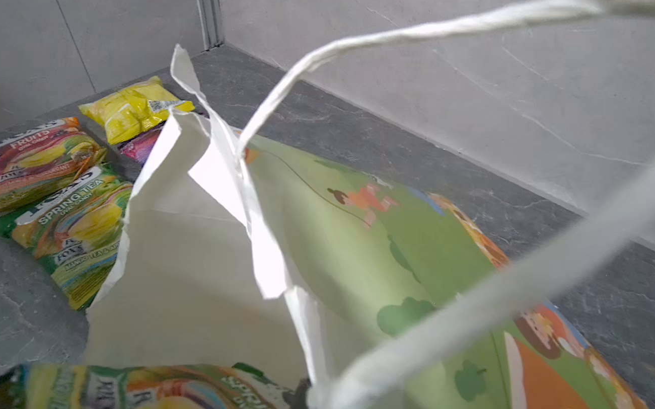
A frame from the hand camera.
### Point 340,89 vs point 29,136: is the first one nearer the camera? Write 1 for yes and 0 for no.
0

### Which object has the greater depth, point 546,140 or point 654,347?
point 546,140

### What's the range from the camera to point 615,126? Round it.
about 42 centimetres

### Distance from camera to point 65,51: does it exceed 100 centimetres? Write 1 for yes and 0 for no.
0

